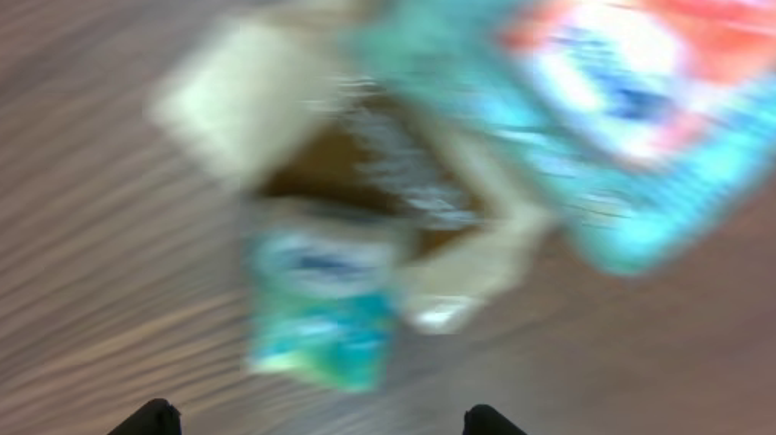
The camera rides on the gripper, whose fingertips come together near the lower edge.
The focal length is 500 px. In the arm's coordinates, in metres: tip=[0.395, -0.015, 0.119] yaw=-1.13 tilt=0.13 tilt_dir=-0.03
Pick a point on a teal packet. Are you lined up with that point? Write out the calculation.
Teal packet: pixel (329, 249)
Where the gripper would land: (319, 273)
Offset right in the picture ≈ 0.002 m
Offset up in the picture ≈ 0.010 m
Picture right, in the arm's axes = (cos(yaw), sin(yaw)) = (cos(-1.13), sin(-1.13)) = (0.427, -0.904)
Picture up, in the arm's axes = (-sin(yaw), cos(yaw)) = (0.904, 0.427)
Move = offset right × picture right + offset up × picture up = 0.002 × (0.427, -0.904) + 0.010 × (0.904, 0.427) = (0.010, 0.002) m
Goal = tip + move = (0.395, -0.015) + (0.010, 0.002) = (0.405, -0.013) m
Distance to move = √(0.010² + 0.002²) = 0.010 m
Lined up (within 0.02 m)? 0.010 < 0.02, so yes
